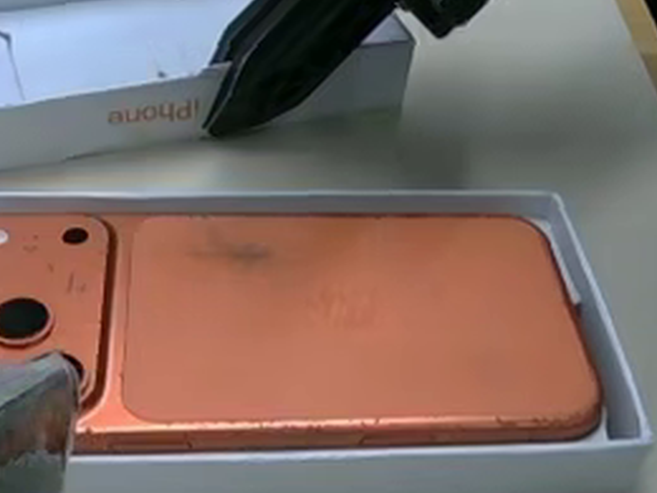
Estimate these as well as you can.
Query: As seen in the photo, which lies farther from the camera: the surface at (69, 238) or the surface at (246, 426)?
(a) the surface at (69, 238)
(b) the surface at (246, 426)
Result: a
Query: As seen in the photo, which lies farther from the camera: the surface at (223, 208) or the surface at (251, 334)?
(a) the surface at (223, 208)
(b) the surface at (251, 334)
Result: a
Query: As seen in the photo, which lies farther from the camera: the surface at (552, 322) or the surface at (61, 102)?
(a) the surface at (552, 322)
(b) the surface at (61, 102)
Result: b
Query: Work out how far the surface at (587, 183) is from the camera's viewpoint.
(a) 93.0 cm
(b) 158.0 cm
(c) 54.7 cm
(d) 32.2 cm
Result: d
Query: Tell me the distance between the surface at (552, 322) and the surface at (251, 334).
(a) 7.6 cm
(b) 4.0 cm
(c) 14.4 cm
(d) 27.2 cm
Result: a
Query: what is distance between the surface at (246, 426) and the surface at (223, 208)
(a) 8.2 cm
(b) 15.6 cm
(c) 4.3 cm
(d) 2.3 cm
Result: a
